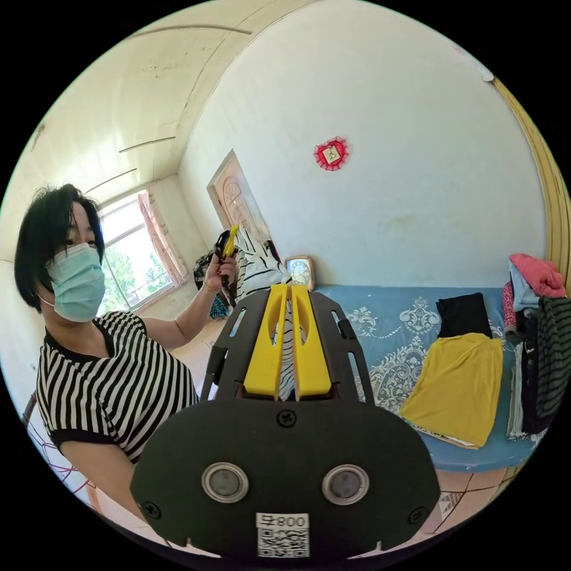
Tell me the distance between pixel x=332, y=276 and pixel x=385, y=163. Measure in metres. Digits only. 1.163
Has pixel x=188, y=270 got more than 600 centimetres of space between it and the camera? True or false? false
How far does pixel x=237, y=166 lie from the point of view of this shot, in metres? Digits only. 1.857
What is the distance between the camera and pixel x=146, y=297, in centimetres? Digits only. 287.3
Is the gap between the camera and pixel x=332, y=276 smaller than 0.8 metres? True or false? false
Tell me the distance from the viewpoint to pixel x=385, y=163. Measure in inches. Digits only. 34.1
